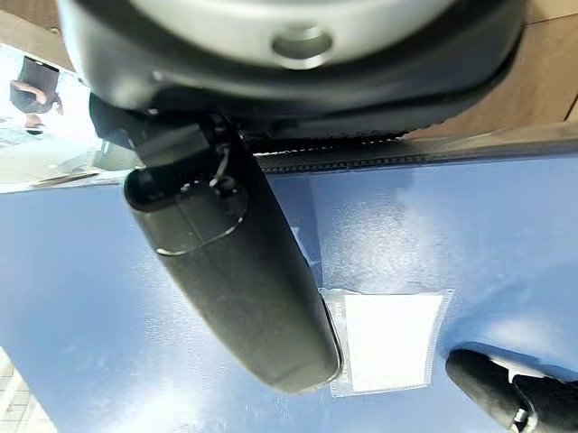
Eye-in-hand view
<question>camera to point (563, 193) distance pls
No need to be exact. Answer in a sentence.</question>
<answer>The depth is 4 inches.</answer>
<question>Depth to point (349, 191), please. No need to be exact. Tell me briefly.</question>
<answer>Somewhere near 4 inches.</answer>
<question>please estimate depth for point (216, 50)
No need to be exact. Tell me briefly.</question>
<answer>Estimated at 2 inches.</answer>
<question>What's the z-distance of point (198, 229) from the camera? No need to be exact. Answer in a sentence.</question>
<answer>It's 2 inches away.</answer>
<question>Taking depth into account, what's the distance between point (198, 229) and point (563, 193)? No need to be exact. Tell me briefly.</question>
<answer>Close to 5 inches.</answer>
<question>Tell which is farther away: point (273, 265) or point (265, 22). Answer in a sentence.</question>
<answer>The farther one is point (273, 265).</answer>
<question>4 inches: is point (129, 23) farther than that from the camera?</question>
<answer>no</answer>
